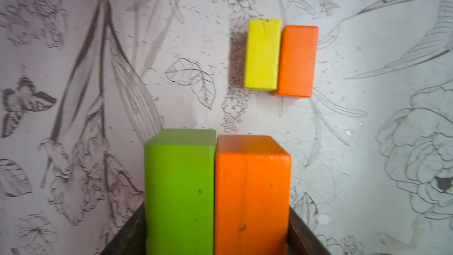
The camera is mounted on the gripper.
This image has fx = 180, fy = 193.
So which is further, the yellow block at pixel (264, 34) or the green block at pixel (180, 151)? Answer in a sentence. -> Comparing the yellow block at pixel (264, 34) with the green block at pixel (180, 151), the object at greater depth is the yellow block.
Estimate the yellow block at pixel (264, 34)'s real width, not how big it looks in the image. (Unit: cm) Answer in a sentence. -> The real-world width of the yellow block at pixel (264, 34) is close to 3.0 centimeters.
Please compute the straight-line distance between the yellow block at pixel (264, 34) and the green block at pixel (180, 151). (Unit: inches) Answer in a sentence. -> The actual distance between the yellow block at pixel (264, 34) and the green block at pixel (180, 151) is close to 5.4 inches.
